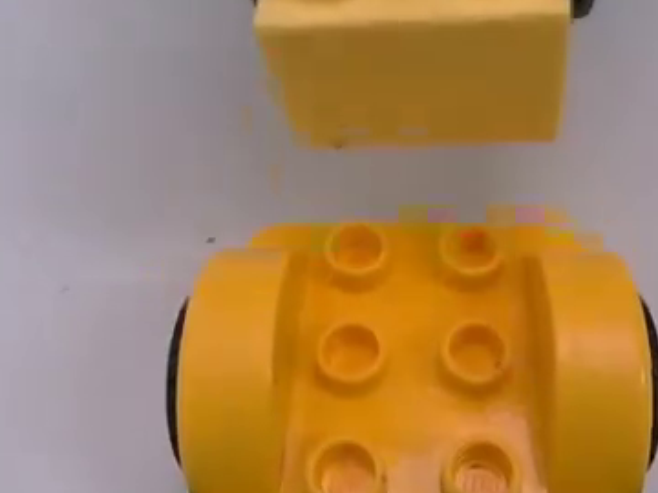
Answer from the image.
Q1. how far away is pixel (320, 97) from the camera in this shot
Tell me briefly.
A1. 8.3 centimetres.

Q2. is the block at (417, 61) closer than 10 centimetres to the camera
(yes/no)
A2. Yes.

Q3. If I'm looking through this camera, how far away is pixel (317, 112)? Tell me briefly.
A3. I'd estimate 8.5 centimetres.

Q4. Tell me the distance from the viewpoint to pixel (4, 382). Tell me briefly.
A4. Roughly 12.4 centimetres from the viewpoint.

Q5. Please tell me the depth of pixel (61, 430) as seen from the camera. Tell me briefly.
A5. The depth is 11.7 centimetres.

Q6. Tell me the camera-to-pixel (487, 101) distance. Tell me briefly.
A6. I'd say 8.0 centimetres.

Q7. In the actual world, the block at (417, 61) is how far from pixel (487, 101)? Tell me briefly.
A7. approx 1.0 centimetres

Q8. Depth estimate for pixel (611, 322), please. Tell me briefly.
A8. Around 7.9 centimetres.

